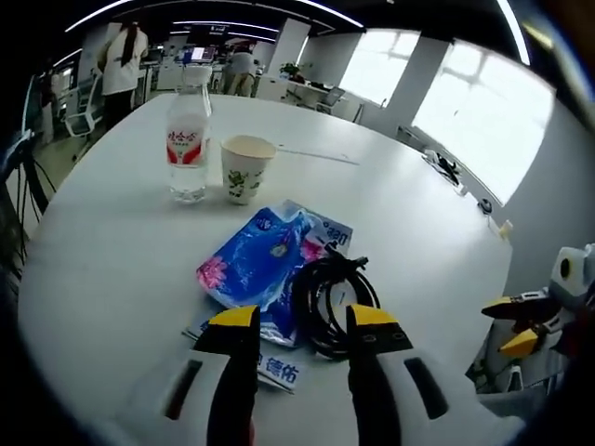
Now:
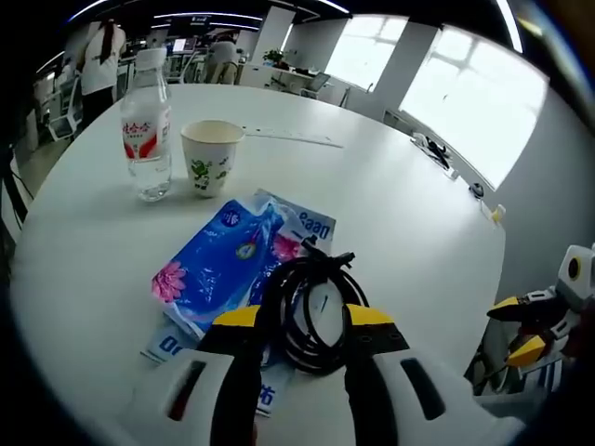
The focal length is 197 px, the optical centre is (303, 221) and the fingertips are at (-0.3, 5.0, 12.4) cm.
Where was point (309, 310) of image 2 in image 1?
[330, 302]
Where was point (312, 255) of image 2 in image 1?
[333, 258]
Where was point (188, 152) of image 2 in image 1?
[226, 163]
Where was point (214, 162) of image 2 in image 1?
[250, 173]
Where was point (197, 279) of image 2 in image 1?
[237, 271]
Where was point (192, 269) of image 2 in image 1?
[233, 263]
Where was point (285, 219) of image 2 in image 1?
[312, 226]
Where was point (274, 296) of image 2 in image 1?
[301, 290]
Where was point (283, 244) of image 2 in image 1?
[308, 248]
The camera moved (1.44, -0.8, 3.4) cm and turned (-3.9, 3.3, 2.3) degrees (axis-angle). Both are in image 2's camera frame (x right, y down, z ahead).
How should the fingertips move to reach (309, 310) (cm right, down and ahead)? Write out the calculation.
In image 1: (330, 302)
Lens distortion: small
With the camera's turn undone = (330, 302) rotated by (3.9, -3.3, -2.3) degrees = (321, 285)
Shift in y = 285 - 310 = -25 px
Pixels from centre = 285 - 221 = 64 px
Depth = (focal length · move down - pixels from centre · move ahead) / shift = (197 · (-0.8) - 64 · 3.4) / (-25) = (-157.6 - 217.6) / (-25) = -375.2 / (-25) = 15.0 cm
Right of the camera ≈ 0.4 cm
Down from the camera ≈ 7.4 cm
From the fingertips = (right, down, depth) - fingertips = (0.4, 7.4, 15.0) - (-0.3, 5.0, 12.4) = (0.7, 2.4, 2.6) cm
Is that point where the fingertips would close? no
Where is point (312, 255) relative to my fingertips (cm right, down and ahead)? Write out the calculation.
In image 1: (333, 258)
Lens distortion: small
With the camera's turn undone = (333, 258) rotated by (3.9, -3.3, -2.3) degrees = (322, 243)
Shift in y = 243 - 255 = -12 px
Pixels from centre = 243 - 221 = 22 px
Depth = (focal length · move down - pixels from centre · move ahead) / shift = (197 · (-0.8) - 22 · 3.4) / (-12) = (-157.6 - 74.8) / (-12) = -232.4 / (-12) = 19.4 cm
Right of the camera = (x - centre x) · depth / focal length = (312 - 303) · 19.4 / 197 = 0.9 cm
Down from the camera = (y - centre y) · depth / focal length = (255 - 221) · 19.4 / 197 = 3.3 cm
From the fingertips = (right, down, depth) - fingertips = (0.9, 3.3, 19.4) - (-0.3, 5.0, 12.4) = (1.2, -1.7, 7.0) cm
Is that point where the fingertips would close? no
